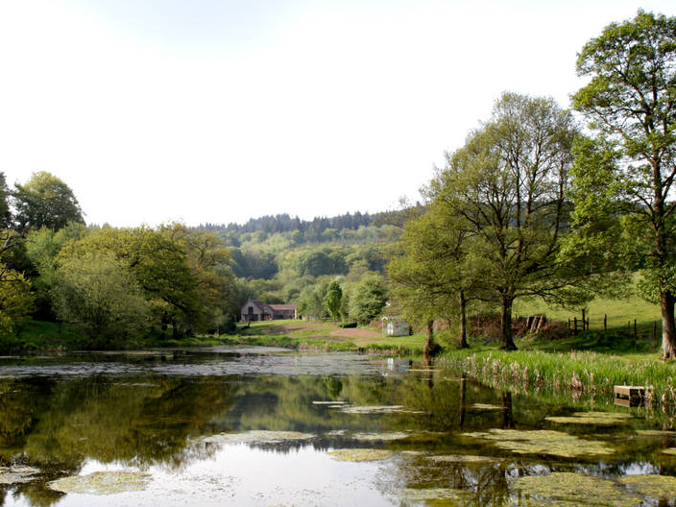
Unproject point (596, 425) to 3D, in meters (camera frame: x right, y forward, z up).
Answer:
(6.12, 15.26, -4.17)

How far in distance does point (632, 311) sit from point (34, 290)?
162 ft

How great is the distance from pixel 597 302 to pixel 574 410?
33817 mm

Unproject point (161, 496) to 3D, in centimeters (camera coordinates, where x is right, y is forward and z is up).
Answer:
(-248, 803, -343)

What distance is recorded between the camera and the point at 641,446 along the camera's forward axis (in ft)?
41.7

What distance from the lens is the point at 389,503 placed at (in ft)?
27.0

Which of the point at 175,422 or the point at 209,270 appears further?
the point at 209,270

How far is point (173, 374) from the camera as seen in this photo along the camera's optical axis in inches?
1076

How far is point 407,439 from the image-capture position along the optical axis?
12827 mm

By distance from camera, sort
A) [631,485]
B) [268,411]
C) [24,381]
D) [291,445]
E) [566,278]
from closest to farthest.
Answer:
[631,485], [291,445], [268,411], [24,381], [566,278]

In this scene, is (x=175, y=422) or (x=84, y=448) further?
(x=175, y=422)

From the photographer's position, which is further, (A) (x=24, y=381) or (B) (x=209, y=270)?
(B) (x=209, y=270)

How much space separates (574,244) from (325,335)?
50.2 metres

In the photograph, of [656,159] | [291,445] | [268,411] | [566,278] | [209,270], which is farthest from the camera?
[209,270]

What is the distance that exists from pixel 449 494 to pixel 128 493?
456cm

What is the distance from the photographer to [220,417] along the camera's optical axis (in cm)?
1542

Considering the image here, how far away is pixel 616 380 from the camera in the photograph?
20854 mm

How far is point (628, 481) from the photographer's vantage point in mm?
9798

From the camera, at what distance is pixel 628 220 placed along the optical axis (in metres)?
27.1

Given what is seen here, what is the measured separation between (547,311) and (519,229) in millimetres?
14443

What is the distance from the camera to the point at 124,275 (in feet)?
169

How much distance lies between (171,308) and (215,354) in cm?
1618

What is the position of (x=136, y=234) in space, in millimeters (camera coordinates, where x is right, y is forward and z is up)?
(-21597, 61706, 2008)
